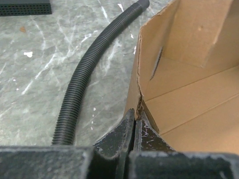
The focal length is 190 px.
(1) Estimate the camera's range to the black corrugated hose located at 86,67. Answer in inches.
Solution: 11.9 in
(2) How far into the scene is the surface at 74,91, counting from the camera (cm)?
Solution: 28.1 cm
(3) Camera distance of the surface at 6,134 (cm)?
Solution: 26.4 cm
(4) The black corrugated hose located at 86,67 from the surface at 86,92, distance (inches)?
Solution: 1.5 in
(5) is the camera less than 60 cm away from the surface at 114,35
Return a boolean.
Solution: true
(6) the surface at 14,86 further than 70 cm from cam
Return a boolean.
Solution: false
